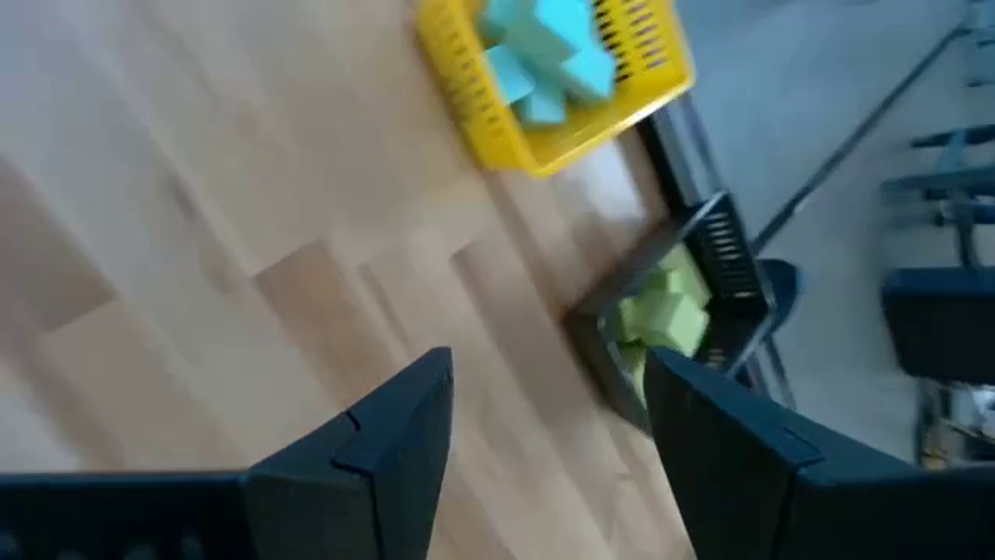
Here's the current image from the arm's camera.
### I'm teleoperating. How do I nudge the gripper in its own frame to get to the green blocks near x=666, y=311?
3.4 inches right / 2.7 inches down / 7.3 inches forward

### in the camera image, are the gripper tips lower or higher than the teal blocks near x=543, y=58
lower

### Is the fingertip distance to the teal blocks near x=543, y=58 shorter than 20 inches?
yes

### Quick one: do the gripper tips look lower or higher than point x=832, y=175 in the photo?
lower

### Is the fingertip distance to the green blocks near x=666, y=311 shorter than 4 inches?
no

